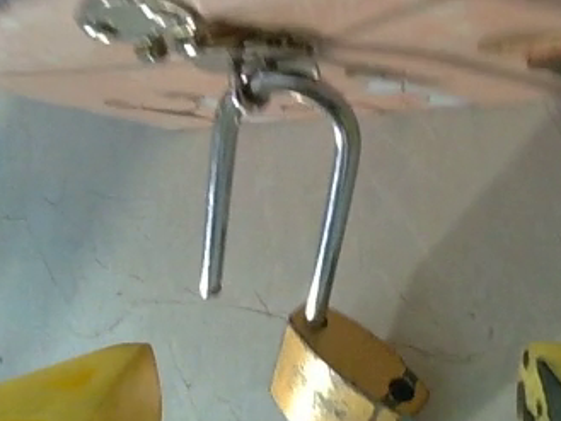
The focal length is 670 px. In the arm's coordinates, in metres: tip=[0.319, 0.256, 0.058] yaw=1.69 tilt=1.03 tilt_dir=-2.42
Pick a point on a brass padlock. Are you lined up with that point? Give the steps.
Brass padlock: at (343, 387)
Spot straight below the gripper: (506, 369)
Offset right in the picture ≈ -0.019 m
Offset up in the picture ≈ -0.003 m
Picture right, in the arm's axes = (cos(yaw), sin(yaw)) = (cos(1.69), sin(1.69)) = (-0.119, 0.993)
Picture up, in the arm's axes = (-sin(yaw), cos(yaw)) = (-0.993, -0.119)
Move = offset right · picture right + offset up · picture up = -0.019 · (-0.119, 0.993) + (-0.003) · (-0.993, -0.119) = (0.005, -0.019) m
New position = tip + move = (0.319, 0.256) + (0.005, -0.019) = (0.324, 0.237) m
Distance to move = √(0.005² + (-0.019)²) = 0.01965 m
Lined up (within 0.02 m)? 0.01965 < 0.02, so yes
